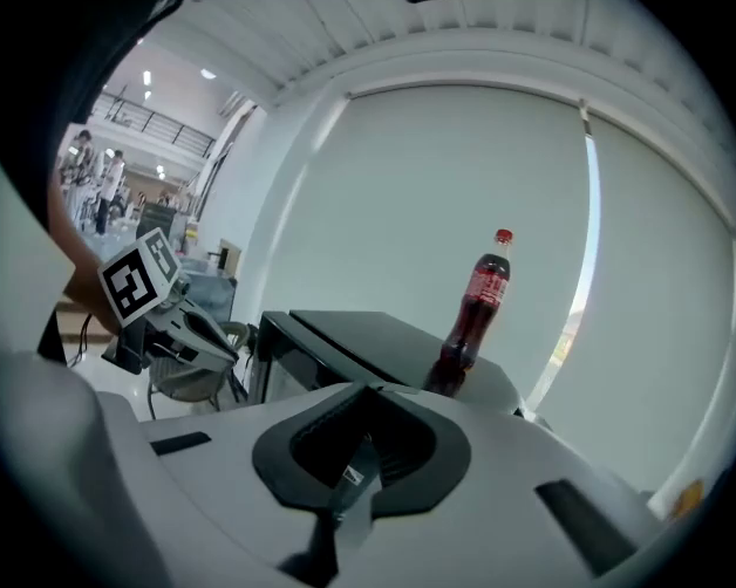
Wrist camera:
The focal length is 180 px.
Q1. Compute the depth difference, point 315,234 minus point 373,293.
A1. Depth-wise, point 315,234 exceeds point 373,293 by 20.1 centimeters.

Q2. Is point 351,274 farther from the camera than point 498,209? Reply YES or NO.
A2. YES

Q3. Which object has the greater depth, point 423,219 or point 213,279?
A3. Between point 423,219 and point 213,279, the greater distance from the camera belongs to point 213,279.

